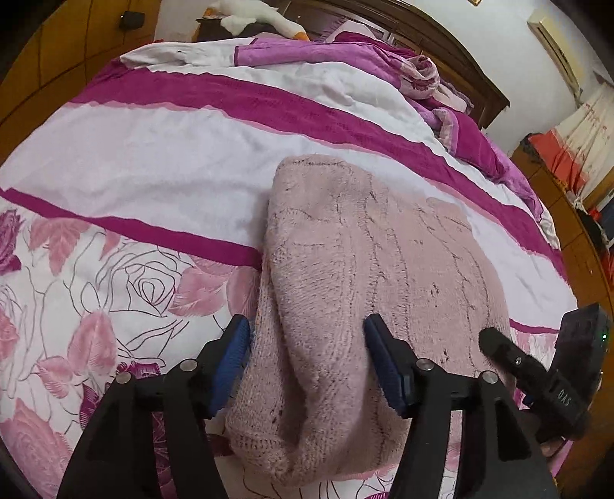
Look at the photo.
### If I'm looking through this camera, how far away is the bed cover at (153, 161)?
163 mm

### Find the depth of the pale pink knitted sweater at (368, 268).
139 mm

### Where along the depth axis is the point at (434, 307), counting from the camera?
136 mm

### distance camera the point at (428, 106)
578 mm

